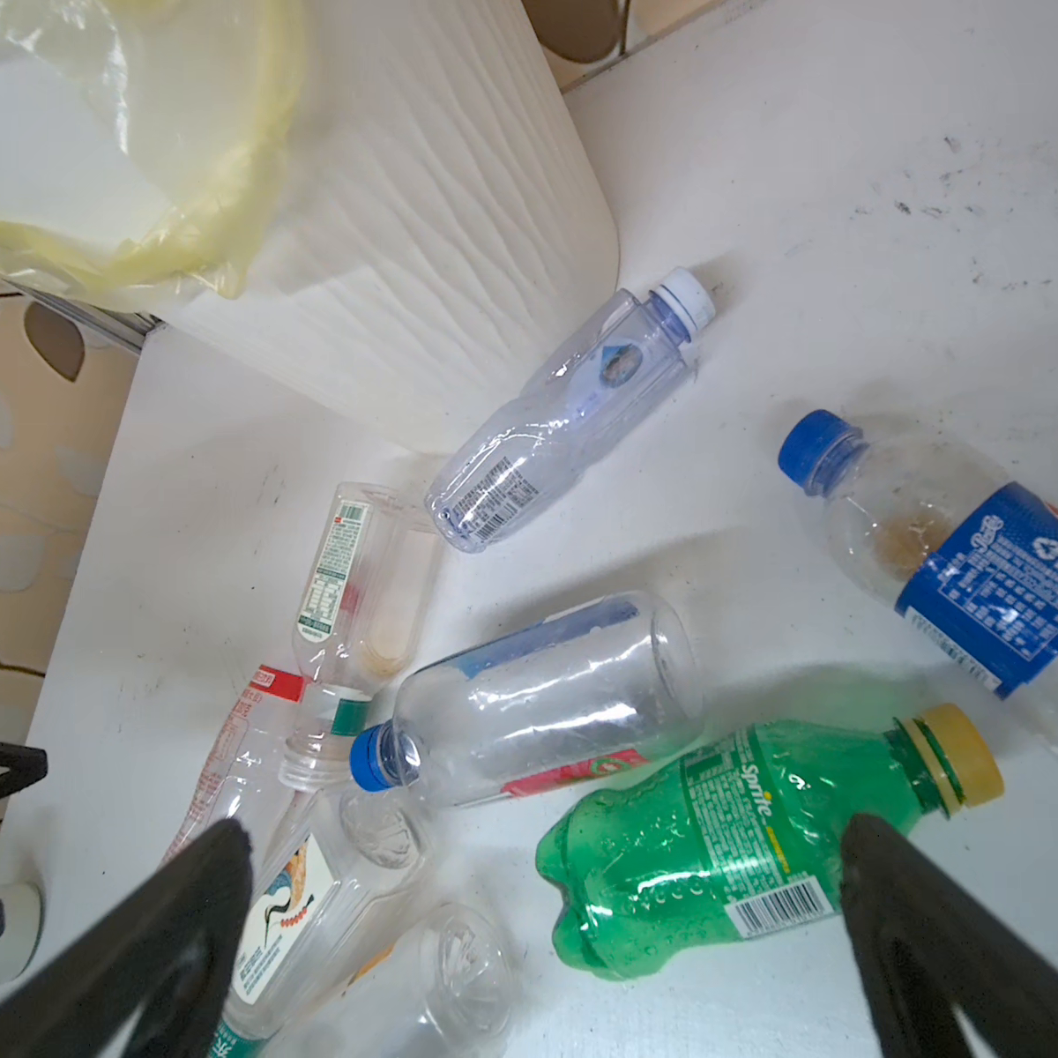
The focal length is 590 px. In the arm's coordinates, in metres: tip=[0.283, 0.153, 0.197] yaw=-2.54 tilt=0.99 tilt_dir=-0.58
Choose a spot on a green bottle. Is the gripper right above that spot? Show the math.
Green bottle: at (699, 857)
Going straight down, the gripper lands at: (740, 830)
Error right in the picture ≈ -0.015 m
Error up in the picture ≈ -0.008 m
Picture right, in the arm's axes = (cos(yaw), sin(yaw)) = (cos(-2.54), sin(-2.54)) = (-0.824, -0.566)
Picture up, in the arm's axes = (-sin(yaw), cos(yaw)) = (0.566, -0.824)
Move = error right × picture right + error up × picture up = -0.015 × (-0.824, -0.566) + (-0.008) × (0.566, -0.824) = (0.008, 0.015) m
Target = tip + move = (0.283, 0.153) + (0.008, 0.015) = (0.291, 0.168) m
Distance to move = √(0.008² + 0.015²) = 0.017 m
Lined up (within 0.02 m)? 0.017 < 0.02, so yes
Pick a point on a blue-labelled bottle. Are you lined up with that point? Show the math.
Blue-labelled bottle: at (617, 368)
Going straight down, the gripper lands at: (740, 830)
Error right in the picture ≈ -0.037 m
Error up in the picture ≈ 0.197 m
Picture right, in the arm's axes = (cos(yaw), sin(yaw)) = (cos(-2.54), sin(-2.54)) = (-0.824, -0.566)
Picture up, in the arm's axes = (-sin(yaw), cos(yaw)) = (0.566, -0.824)
Move = error right × picture right + error up × picture up = -0.037 × (-0.824, -0.566) + 0.197 × (0.566, -0.824) = (0.142, -0.141) m
Target = tip + move = (0.283, 0.153) + (0.142, -0.141) = (0.425, 0.012) m
Distance to move = √(0.142² + (-0.141)²) = 0.200 m
Lined up (within 0.02 m)? 0.200 ≥ 0.02, so no
